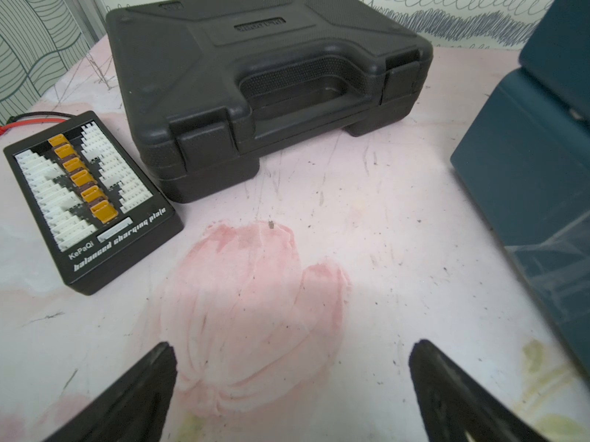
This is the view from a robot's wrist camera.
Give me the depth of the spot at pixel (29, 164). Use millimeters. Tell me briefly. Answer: Roughly 180 millimeters.
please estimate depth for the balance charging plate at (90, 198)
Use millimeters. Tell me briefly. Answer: Its depth is about 163 millimeters.
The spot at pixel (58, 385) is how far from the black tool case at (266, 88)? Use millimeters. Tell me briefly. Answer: Around 208 millimeters, point to point.
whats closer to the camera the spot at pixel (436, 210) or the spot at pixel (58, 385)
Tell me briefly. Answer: The spot at pixel (58, 385), by the look of it.
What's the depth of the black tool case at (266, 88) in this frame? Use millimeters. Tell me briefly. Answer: Roughly 188 millimeters from the viewpoint.
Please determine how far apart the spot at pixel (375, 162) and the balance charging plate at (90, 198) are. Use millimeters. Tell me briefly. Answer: 212 millimeters or so.
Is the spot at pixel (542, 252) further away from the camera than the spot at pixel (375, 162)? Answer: No.
